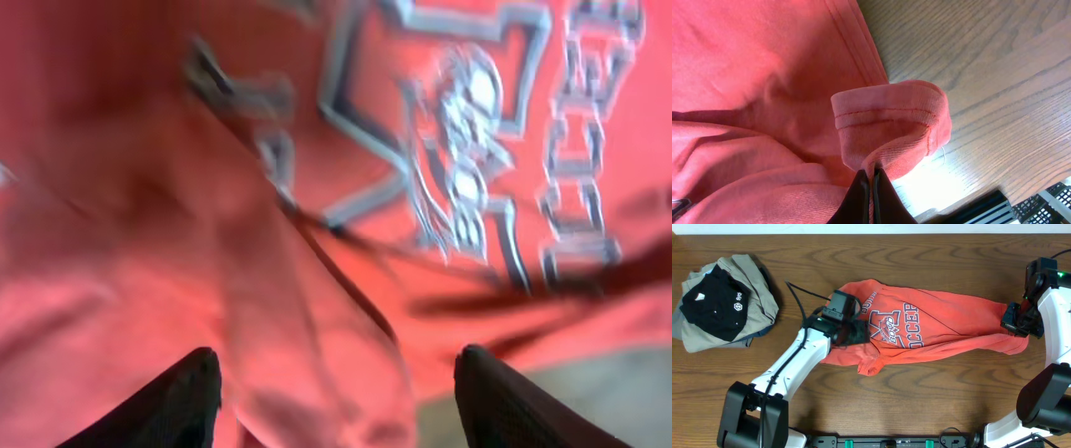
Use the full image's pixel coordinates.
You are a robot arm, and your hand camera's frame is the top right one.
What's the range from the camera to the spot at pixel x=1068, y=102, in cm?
26.9

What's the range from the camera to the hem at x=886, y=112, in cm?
12.5

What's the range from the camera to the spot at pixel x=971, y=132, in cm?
26.6

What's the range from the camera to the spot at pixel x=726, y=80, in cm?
19.6

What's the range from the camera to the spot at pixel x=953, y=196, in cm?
31.3

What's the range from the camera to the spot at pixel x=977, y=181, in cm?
30.7

